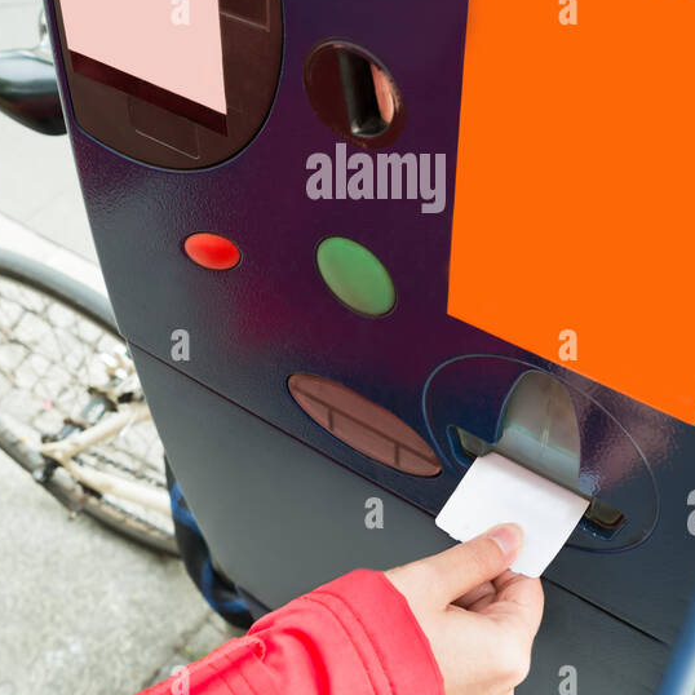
Measure how far the orange sticker at column 611, row 164 and the ticket dispenser slot at column 547, row 442 are from each other. A rough figure will do. Say it as you would aloud. -> twenty-one centimetres
Depth of the spot at column 651, row 212 from the viewer? A rough figure will do. Say it as you would aloud. -> seventy-two centimetres
i need the depth for the orange sticker
A rough figure will do. Say it as you would aloud. -> seventy-one centimetres
What is the depth value of the spot at column 425, row 283? A rough figure will do. Say it as you would aloud. -> eighty-three centimetres
What depth does the camera see the ticket dispenser slot at column 547, row 442 at? A rough figure will do. Say it as you would aloud. -> eighty-six centimetres
Is the spot at column 353, row 309 more in the foreground than the spot at column 492, row 182? -> no
distance the spot at column 492, row 182 and the spot at column 353, row 309
A rough figure will do. Say it as you would aloud. -> fifteen centimetres
